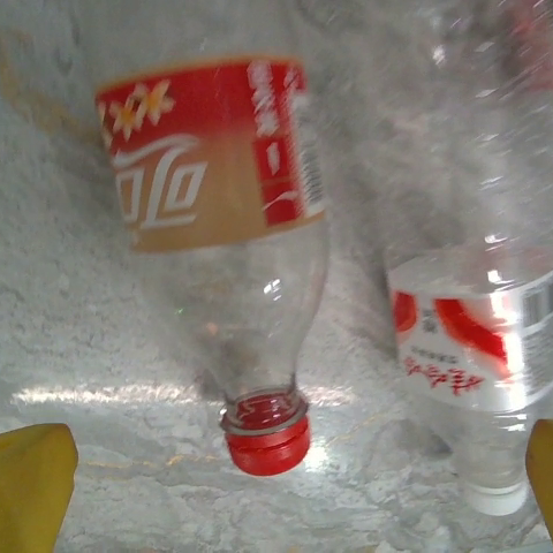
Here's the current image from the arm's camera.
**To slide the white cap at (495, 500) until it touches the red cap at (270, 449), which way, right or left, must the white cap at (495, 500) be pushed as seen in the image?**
left

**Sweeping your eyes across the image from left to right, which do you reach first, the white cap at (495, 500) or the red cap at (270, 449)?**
the red cap

